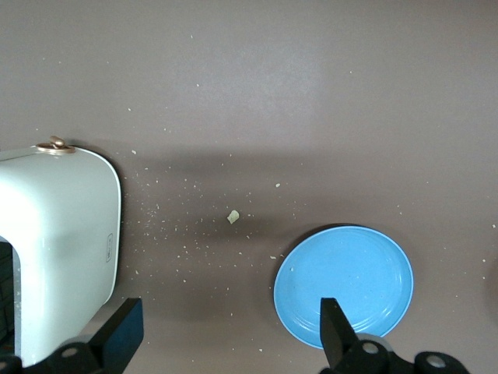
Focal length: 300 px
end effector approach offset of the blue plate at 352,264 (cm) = 26.5
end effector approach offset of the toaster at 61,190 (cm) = 12.2
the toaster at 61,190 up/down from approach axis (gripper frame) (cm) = up 5.1
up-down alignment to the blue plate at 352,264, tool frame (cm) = down 6.8
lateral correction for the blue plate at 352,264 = right
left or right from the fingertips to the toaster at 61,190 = left
